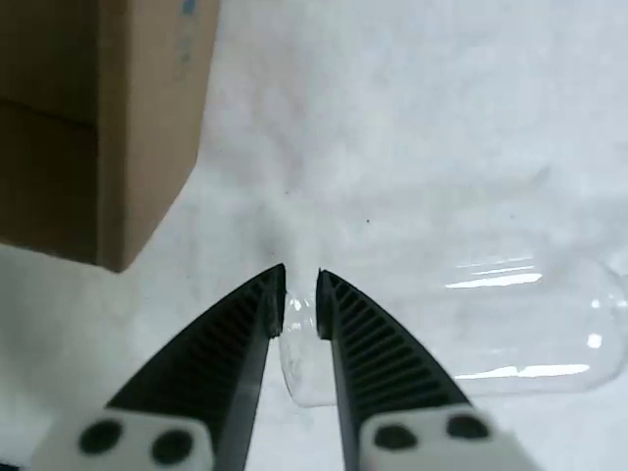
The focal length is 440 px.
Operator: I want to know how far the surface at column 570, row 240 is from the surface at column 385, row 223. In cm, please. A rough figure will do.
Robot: 6
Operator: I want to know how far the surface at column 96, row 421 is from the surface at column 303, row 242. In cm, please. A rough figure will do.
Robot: 9
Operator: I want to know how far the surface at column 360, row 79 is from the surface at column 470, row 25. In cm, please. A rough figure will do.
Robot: 3
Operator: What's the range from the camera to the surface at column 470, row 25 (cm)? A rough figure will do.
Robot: 12
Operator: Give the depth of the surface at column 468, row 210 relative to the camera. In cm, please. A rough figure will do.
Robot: 15
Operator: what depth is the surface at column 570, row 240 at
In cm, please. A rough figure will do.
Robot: 15
